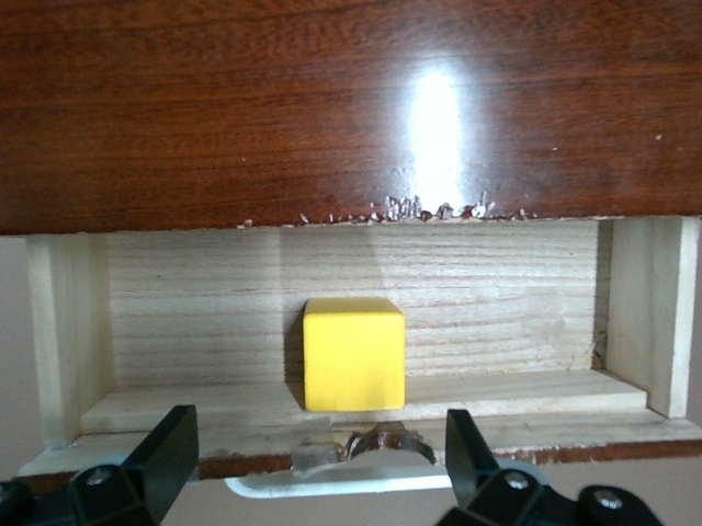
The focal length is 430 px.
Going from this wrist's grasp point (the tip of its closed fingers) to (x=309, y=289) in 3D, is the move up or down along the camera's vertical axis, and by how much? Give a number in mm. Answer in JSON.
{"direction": "up", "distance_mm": 45}

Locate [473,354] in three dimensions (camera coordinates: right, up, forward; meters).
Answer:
(0.074, -0.056, 0.262)

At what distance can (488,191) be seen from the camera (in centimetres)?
16.9

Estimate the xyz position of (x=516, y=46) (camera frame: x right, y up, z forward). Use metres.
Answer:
(0.064, 0.086, 0.165)

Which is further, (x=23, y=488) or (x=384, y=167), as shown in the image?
(x=384, y=167)

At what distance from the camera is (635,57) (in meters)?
0.169

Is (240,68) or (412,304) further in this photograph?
(412,304)

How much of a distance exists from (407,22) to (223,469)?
203 mm

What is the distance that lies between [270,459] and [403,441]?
6.5 cm

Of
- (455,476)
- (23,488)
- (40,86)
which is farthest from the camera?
(40,86)

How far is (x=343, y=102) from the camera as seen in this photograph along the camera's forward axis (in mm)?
161

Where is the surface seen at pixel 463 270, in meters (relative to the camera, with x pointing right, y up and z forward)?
(0.066, -0.003, 0.257)

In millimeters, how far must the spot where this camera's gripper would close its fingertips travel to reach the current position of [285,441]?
50

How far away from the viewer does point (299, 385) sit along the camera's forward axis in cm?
24.8

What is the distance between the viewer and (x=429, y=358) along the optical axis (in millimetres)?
260

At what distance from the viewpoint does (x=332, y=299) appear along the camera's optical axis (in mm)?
245

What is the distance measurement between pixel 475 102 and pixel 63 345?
21.6cm

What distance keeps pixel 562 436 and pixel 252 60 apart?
21.9 centimetres

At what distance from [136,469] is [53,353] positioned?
118 millimetres

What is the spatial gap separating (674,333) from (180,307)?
0.270 metres

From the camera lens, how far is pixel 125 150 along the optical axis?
0.157 metres

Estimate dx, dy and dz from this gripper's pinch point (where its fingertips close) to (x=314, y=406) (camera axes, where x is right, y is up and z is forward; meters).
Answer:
(-0.009, -0.010, 0.045)

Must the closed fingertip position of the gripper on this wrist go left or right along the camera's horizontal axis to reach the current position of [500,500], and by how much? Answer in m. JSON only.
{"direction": "right", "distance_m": 0.045}

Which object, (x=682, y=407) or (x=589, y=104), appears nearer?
(x=589, y=104)

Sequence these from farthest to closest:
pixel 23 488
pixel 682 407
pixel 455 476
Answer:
pixel 682 407 > pixel 455 476 > pixel 23 488

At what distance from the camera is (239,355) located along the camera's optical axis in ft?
0.820

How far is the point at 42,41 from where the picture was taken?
15.3 centimetres
